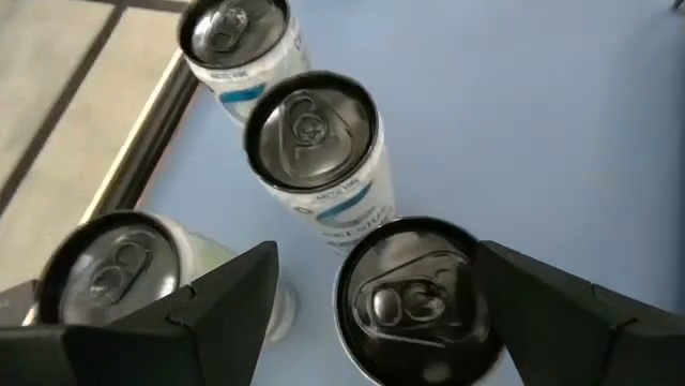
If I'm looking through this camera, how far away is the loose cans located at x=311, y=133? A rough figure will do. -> 0.14 metres.
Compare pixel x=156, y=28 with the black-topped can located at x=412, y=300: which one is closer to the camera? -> The black-topped can located at x=412, y=300.
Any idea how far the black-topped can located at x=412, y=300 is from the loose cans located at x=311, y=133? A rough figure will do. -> 0.07 metres.
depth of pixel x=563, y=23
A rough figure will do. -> 0.33 metres.
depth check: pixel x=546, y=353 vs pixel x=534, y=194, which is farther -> Pixel x=534, y=194.
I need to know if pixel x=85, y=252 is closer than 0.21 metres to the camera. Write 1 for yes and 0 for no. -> 1
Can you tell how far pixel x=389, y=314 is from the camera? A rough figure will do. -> 0.11 metres.
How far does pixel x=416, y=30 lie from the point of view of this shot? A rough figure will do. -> 0.35 metres.
